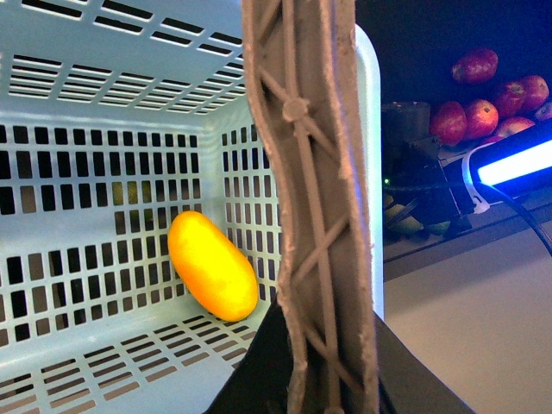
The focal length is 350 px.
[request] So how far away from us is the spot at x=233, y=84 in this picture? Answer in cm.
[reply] Its depth is about 26.5 cm.
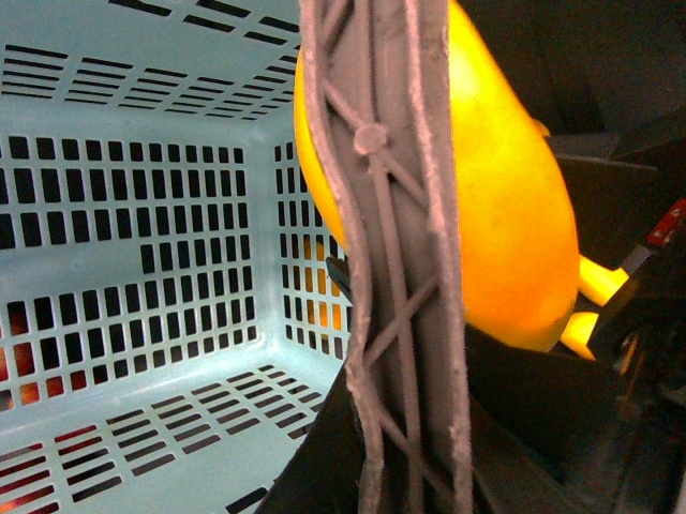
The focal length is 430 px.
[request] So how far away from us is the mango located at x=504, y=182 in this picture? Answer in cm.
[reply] Its depth is about 9.7 cm.
